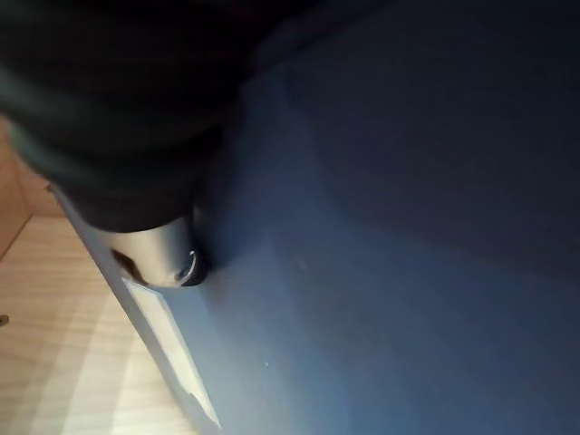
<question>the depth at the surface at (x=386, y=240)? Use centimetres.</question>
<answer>It's about 6.3 cm away.</answer>
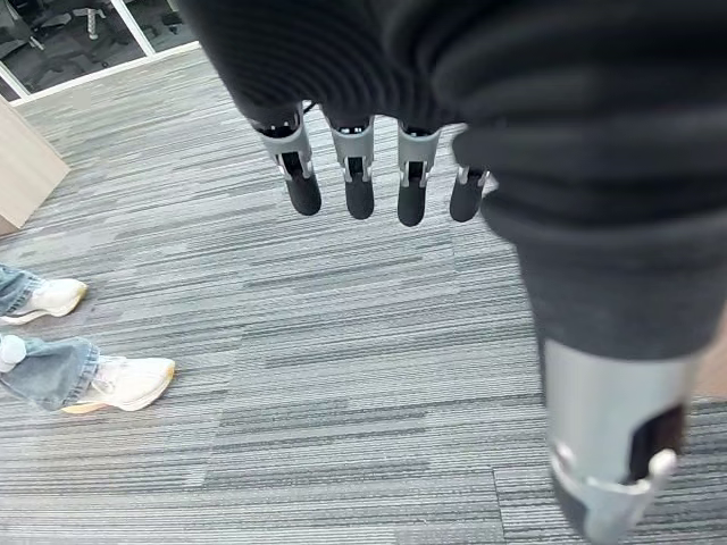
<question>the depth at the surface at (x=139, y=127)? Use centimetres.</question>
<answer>It's about 138.6 cm away.</answer>
